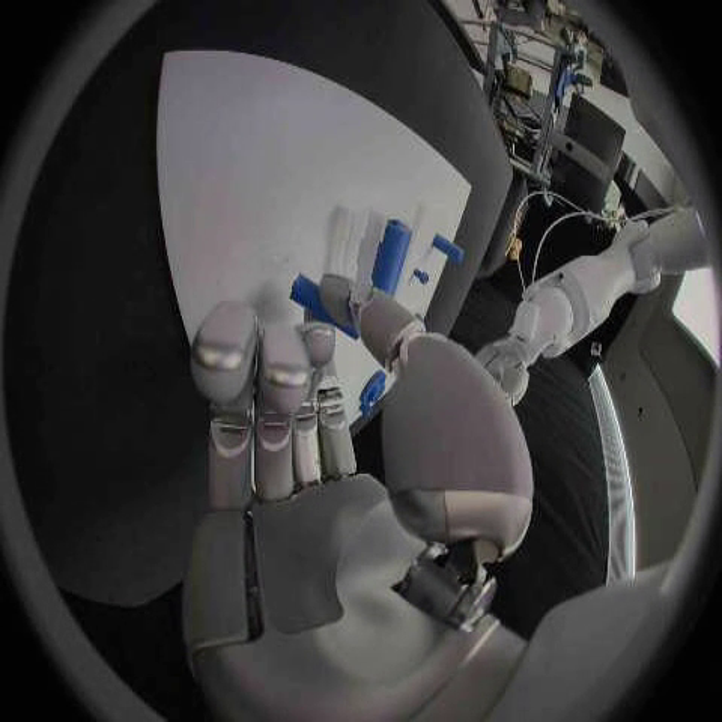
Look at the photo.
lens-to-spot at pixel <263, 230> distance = 0.11 m.
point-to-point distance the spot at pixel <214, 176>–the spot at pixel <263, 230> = 0.04 m.
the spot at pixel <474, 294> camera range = 1.82 m.
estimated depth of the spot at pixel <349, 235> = 0.16 m.
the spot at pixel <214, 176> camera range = 0.07 m.
